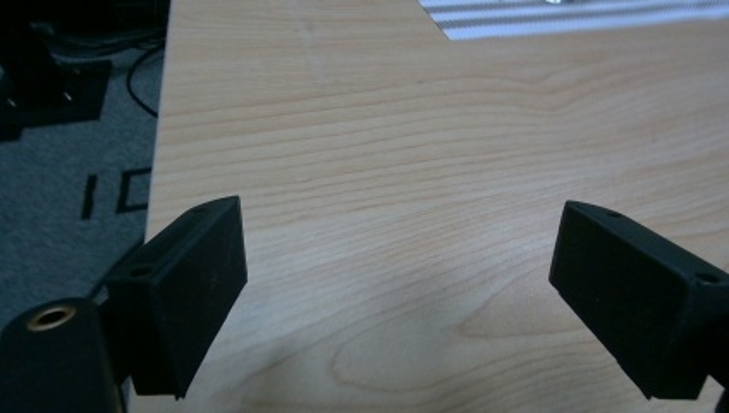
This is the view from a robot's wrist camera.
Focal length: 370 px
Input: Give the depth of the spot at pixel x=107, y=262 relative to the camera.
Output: around 32.1 inches
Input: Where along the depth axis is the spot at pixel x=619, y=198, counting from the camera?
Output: around 6.3 inches
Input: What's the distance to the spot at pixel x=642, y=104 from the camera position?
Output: around 8.1 inches
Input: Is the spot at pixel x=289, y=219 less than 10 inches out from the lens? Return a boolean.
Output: true
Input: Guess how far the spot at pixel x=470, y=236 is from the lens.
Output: around 5.7 inches
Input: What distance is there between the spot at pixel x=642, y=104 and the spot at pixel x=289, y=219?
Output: around 8.0 inches
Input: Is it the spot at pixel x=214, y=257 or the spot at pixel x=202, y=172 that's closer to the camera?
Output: the spot at pixel x=214, y=257
